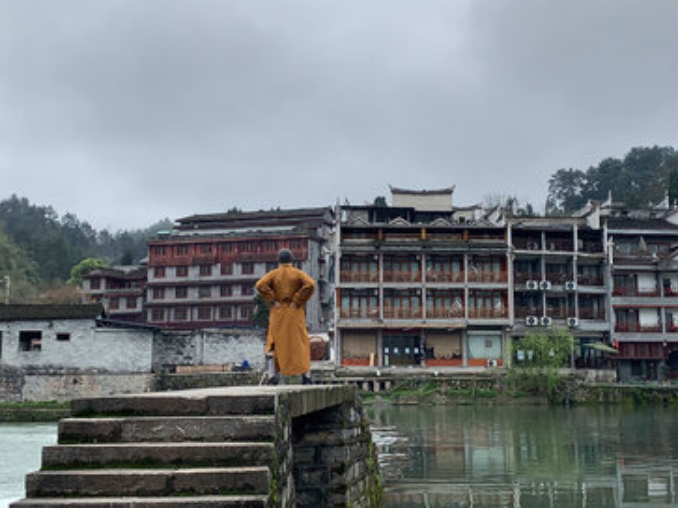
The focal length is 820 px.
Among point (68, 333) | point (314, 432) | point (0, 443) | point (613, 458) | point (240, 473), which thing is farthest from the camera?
point (68, 333)

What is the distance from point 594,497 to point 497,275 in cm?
4425

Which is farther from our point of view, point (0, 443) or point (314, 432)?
point (0, 443)

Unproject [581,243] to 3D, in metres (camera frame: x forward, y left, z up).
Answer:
(60.85, -18.04, 0.76)

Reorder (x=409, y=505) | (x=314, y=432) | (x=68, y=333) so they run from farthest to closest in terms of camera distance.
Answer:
1. (x=68, y=333)
2. (x=409, y=505)
3. (x=314, y=432)

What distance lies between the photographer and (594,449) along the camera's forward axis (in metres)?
24.3

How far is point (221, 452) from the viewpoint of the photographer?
7201mm

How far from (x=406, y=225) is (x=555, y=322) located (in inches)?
511

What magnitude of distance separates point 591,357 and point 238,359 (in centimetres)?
2652

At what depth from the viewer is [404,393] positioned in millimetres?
50908

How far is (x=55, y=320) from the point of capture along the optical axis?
46145 mm

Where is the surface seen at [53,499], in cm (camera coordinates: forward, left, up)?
(690, 237, -204)

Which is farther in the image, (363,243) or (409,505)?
(363,243)

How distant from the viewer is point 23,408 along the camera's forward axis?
44.5 metres

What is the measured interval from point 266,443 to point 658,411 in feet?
130

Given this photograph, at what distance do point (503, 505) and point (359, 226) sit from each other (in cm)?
4472

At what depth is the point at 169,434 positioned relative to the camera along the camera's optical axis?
7.52 metres

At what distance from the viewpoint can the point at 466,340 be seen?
58707 millimetres

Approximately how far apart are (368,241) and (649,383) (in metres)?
20.8

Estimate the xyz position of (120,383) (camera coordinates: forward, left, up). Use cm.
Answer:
(4581, 1207, -718)

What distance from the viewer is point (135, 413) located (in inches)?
308

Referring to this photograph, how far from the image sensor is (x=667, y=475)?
60.2 ft

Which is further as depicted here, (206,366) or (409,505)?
(206,366)
